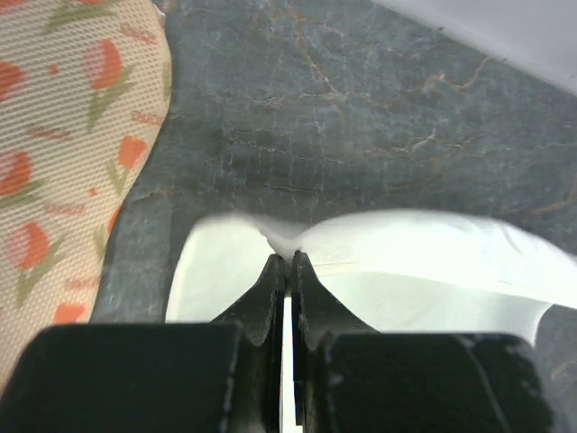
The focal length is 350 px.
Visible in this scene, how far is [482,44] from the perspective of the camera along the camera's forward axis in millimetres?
398

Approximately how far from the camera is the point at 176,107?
277 millimetres

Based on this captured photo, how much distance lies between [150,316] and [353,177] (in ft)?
0.72

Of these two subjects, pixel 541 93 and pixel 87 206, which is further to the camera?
pixel 541 93

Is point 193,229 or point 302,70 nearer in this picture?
point 193,229

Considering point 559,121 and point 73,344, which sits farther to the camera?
point 559,121

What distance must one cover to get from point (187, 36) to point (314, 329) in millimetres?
275

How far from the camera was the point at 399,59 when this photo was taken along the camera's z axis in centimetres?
35.7

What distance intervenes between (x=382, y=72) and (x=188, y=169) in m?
0.21

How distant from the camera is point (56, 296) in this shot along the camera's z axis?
223 mm

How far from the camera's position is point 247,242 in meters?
0.30

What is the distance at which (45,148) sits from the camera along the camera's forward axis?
20.9 cm

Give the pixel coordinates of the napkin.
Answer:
(406, 262)

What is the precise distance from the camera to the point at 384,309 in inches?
14.41

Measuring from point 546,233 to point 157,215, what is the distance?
49.5 centimetres

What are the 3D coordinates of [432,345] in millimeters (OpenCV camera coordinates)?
(13, 12, 34)

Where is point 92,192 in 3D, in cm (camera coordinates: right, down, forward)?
(-13.0, -1.7, 22.7)

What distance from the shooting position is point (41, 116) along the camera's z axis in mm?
206
